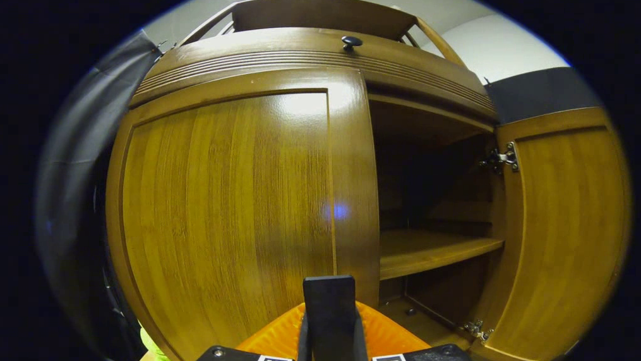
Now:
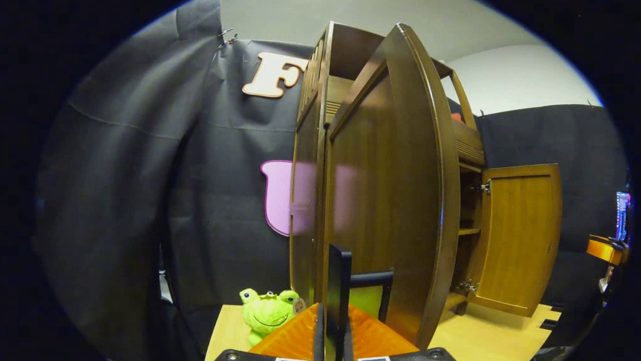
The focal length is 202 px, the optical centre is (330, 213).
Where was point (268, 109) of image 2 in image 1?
hidden
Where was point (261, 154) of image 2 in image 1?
hidden
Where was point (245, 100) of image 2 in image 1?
hidden
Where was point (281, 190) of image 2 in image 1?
hidden
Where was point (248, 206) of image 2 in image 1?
hidden
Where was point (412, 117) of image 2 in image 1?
moved
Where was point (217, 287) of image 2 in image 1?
hidden
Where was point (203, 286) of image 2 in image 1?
hidden
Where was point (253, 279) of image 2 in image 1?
hidden
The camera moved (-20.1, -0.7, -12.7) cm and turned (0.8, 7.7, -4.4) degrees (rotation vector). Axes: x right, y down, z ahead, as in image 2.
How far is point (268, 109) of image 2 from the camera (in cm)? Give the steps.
Match in image 1: hidden, so can't triangulate
Depth ≈ 61.8 cm
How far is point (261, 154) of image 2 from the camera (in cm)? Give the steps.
Match in image 1: hidden, so can't triangulate
Depth ≈ 61.8 cm
